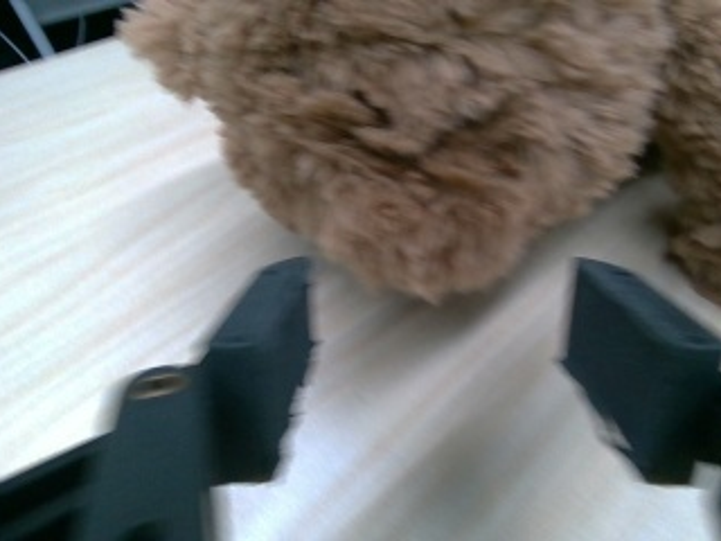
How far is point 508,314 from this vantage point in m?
0.161

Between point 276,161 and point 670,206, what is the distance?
161 mm

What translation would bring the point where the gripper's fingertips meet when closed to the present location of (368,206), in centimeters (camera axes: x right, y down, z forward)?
(-1.7, -2.2, -0.4)

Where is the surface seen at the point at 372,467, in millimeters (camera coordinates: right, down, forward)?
(4, 53, 131)

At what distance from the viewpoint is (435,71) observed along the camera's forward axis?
0.095 metres

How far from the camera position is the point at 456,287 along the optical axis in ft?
0.394

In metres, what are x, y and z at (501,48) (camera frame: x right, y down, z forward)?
(0.028, -0.044, 0.095)

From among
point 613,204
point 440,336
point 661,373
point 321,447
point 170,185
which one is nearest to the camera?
point 661,373

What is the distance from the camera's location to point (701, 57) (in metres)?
0.131

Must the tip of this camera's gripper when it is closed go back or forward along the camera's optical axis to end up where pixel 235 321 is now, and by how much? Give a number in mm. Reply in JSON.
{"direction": "back", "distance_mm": 35}

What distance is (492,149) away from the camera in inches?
4.06

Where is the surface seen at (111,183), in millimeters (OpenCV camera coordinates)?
(-118, -41, 241)

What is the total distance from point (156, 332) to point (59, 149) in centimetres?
15.6

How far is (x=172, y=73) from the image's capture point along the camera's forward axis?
0.466ft

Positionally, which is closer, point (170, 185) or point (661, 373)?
point (661, 373)

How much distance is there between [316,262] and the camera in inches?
7.40

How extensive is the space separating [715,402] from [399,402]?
3.51 inches

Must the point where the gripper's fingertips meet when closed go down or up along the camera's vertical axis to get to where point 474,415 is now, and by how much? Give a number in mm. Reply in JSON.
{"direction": "down", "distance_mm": 34}

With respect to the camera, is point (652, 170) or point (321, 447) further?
point (652, 170)

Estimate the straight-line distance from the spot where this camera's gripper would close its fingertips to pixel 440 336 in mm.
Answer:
48

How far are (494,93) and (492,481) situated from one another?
0.312ft

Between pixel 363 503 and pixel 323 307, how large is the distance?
6.8 centimetres

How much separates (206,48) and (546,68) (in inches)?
3.22

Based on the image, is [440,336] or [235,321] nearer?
[235,321]

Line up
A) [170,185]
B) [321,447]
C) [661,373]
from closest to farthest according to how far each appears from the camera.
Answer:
[661,373], [321,447], [170,185]

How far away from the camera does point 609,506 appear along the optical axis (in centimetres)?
11.7

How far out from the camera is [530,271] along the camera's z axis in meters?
0.173
